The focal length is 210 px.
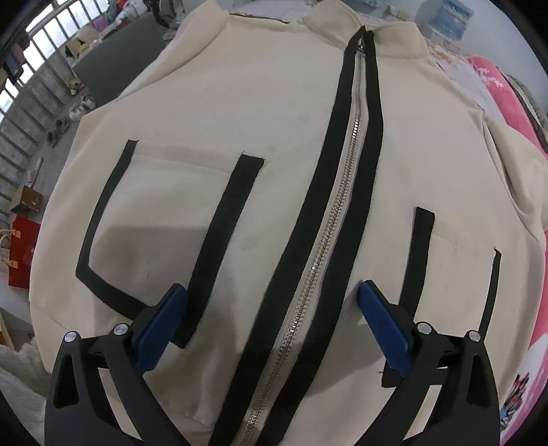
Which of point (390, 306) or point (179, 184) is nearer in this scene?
point (390, 306)

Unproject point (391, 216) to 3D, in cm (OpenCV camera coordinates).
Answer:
(8.3, -0.7, 13.0)

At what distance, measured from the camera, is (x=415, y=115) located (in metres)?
0.16

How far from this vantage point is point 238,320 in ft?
0.37

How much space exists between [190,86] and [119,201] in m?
0.13

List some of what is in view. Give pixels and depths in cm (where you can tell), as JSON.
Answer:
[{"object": "red bag", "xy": [22, 254]}, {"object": "cream jacket", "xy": [267, 113], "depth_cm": 15.2}]

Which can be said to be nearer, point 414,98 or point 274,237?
point 274,237

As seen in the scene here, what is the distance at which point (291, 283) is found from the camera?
0.12m

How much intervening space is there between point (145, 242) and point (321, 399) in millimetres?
157

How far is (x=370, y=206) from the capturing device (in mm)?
131

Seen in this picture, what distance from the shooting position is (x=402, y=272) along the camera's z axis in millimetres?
120

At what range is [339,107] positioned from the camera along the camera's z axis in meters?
0.15

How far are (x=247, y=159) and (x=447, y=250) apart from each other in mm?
169

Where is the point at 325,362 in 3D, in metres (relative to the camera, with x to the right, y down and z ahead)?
(0.032, 0.082, 0.106)

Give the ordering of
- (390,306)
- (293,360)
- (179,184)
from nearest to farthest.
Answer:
1. (390,306)
2. (293,360)
3. (179,184)

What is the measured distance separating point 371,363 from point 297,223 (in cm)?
10.6

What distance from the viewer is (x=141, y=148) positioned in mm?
147

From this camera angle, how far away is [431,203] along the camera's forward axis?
0.434ft
